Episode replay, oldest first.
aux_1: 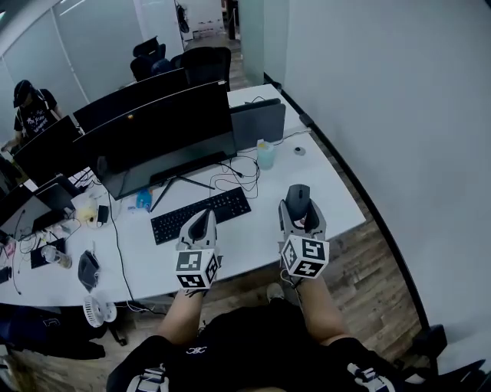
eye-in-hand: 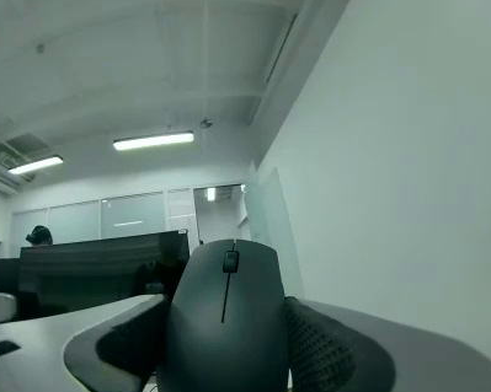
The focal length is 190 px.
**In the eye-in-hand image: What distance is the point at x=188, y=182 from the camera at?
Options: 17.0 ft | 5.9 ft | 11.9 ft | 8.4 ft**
11.9 ft

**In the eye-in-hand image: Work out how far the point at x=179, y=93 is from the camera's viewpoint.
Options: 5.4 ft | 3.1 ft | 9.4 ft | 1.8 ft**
9.4 ft

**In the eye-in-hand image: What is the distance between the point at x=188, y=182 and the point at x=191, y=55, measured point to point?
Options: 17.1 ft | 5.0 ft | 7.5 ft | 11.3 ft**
7.5 ft

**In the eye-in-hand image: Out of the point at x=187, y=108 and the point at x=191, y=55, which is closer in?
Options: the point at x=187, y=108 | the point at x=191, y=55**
the point at x=191, y=55

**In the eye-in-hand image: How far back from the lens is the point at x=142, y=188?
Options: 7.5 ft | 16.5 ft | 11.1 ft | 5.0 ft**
11.1 ft

